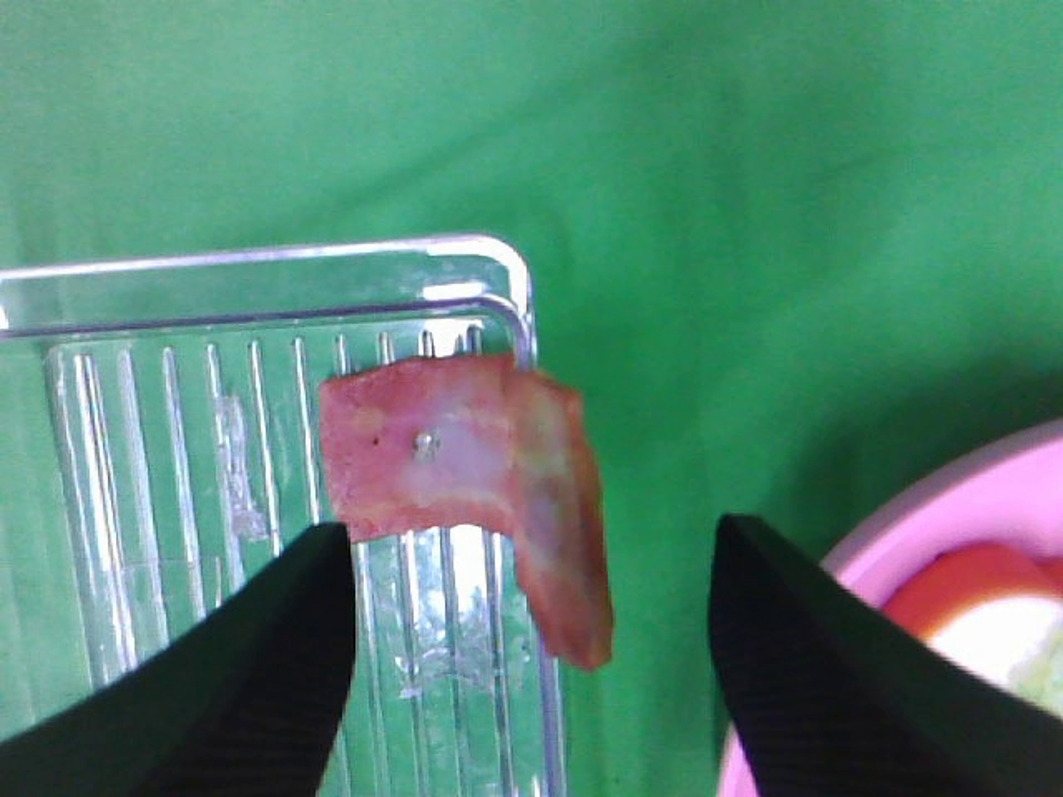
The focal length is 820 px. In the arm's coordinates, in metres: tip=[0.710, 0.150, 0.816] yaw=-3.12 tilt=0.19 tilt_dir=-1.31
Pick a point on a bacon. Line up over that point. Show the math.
Bacon: at (465, 474)
Where the gripper would land: (528, 560)
Offset right in the picture ≈ -0.017 m
Offset up in the picture ≈ -0.011 m (measured parallel to the ground, though from here the point appears above the landing spot)
Picture right, in the arm's axes = (cos(yaw), sin(yaw)) = (cos(-3.12), sin(-3.12)) = (-1.000, -0.022)
Picture up, in the arm's axes = (-sin(yaw), cos(yaw)) = (0.022, -1.000)
Move = offset right × picture right + offset up × picture up = -0.017 × (-1.000, -0.022) + (-0.011) × (0.022, -1.000) = (0.017, 0.011) m
Goal = tip + move = (0.710, 0.150) + (0.017, 0.011) = (0.727, 0.161) m
Distance to move = √(0.017² + 0.011²) = 0.02025 m
Lined up already (within 0.02 m)? 0.02025 ≥ 0.02, so no
